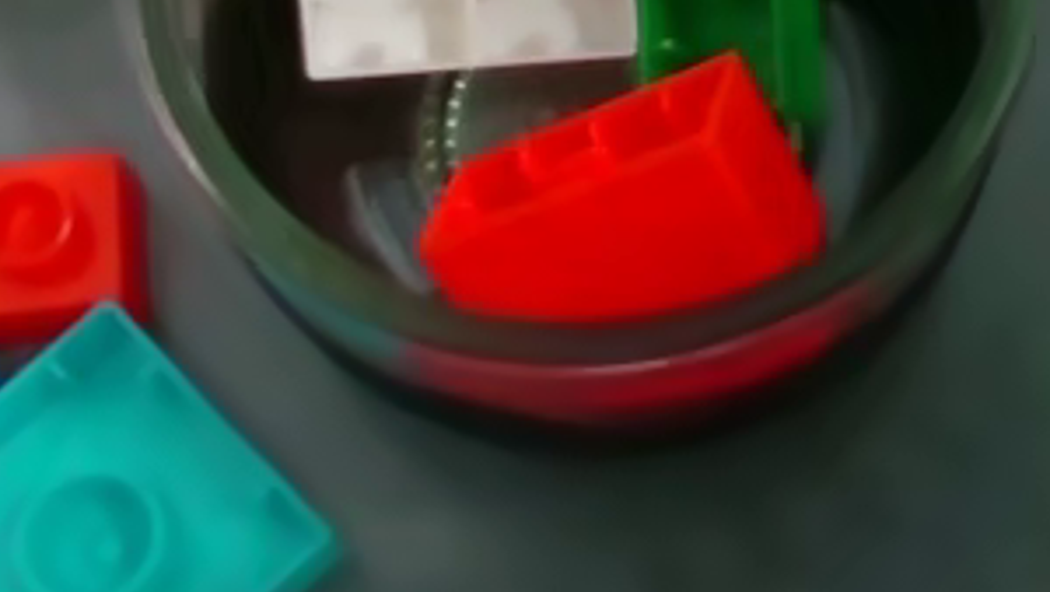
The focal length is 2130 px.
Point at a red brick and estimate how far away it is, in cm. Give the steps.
Pixel: (47, 246)
Edges: (42, 157), (54, 335)
Span in the image = √((54 - 42)² + (335 - 157)²) = 178 px
Actual span ≈ 1.7 cm
Distance from the camera = focal length · actual span / span in the image = 2130 · 1.7 / 178 = 20.3 cm
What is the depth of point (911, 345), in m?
0.210
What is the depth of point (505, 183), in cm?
19.6
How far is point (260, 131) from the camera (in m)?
0.196
